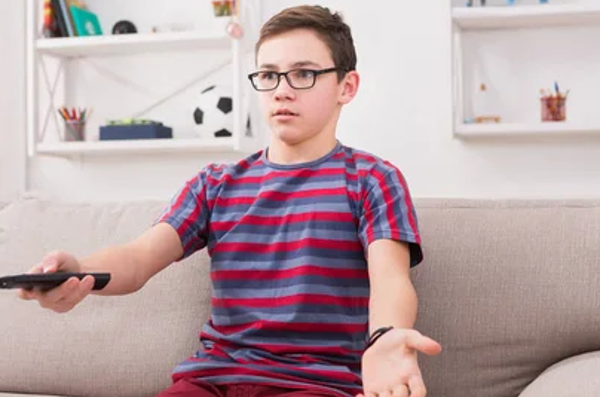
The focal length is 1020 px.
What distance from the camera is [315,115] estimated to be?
5.39 ft

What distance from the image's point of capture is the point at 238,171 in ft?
5.62

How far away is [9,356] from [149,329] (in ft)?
0.93

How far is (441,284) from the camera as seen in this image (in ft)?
5.66

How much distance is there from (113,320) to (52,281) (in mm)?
498

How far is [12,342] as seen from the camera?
189 cm

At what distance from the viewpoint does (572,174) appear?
3147 millimetres

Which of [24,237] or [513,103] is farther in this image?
[513,103]

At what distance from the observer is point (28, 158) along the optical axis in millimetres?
3632

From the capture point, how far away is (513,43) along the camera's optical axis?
3.19 meters

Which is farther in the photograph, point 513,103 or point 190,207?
point 513,103

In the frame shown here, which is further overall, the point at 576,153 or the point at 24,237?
the point at 576,153

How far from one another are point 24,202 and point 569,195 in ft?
5.72

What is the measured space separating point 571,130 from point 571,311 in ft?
4.57

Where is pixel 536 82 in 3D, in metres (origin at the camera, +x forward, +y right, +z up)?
(3.17, 0.73, 0.36)

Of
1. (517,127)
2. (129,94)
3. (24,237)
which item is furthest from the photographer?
(129,94)

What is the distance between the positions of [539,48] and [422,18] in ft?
1.24

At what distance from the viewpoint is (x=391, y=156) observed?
10.7 feet

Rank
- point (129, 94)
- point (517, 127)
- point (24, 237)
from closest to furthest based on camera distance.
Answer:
point (24, 237) → point (517, 127) → point (129, 94)

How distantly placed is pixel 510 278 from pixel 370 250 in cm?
32

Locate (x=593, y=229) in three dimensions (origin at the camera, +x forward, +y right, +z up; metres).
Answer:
(1.71, 0.49, -0.05)

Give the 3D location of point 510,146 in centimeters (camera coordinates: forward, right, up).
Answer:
(318, 65, 16)

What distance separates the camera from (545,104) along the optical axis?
3.04 meters
